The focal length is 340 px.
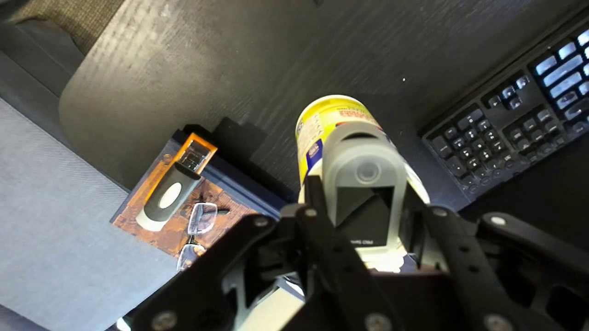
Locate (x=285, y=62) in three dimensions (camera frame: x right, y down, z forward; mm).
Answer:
(-13, -132, 425)

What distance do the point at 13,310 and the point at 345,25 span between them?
1.207 meters

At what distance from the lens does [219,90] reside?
43.7cm

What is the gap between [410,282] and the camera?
0.308 ft

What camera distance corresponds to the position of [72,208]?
32.82 inches

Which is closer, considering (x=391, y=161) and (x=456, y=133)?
(x=391, y=161)

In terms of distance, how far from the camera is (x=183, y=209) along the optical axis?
0.451 metres

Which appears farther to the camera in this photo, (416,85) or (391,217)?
(416,85)

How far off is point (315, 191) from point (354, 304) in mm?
78

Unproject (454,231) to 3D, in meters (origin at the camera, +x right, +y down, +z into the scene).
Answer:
(0.054, 0.022, 0.114)

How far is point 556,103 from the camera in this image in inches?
17.02

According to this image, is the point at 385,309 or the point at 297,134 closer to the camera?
the point at 385,309

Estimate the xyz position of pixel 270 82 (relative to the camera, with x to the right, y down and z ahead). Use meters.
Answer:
(-0.033, -0.109, 0.435)

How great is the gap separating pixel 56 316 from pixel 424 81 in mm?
1184

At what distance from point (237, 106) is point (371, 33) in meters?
0.193

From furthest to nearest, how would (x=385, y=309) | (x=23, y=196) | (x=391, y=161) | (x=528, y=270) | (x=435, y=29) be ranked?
(x=23, y=196) → (x=435, y=29) → (x=391, y=161) → (x=528, y=270) → (x=385, y=309)

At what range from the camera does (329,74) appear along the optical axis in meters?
0.434

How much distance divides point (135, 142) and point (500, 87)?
485 millimetres

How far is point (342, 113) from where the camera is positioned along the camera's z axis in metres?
0.374

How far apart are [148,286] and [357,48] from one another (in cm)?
88.9

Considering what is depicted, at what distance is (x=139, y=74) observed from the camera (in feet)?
1.387

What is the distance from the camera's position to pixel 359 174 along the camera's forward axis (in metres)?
0.158

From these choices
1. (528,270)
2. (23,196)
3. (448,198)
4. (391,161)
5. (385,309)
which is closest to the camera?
(385,309)
